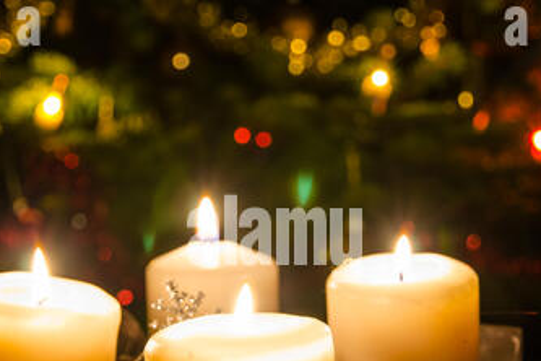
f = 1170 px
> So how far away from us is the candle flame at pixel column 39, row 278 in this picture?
About 44.6 centimetres
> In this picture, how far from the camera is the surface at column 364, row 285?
About 45.0 centimetres
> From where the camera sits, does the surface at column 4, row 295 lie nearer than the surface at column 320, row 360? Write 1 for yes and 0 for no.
0
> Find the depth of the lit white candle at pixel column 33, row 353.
About 42.5 centimetres
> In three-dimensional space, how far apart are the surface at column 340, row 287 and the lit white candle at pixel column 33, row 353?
About 11.9 centimetres
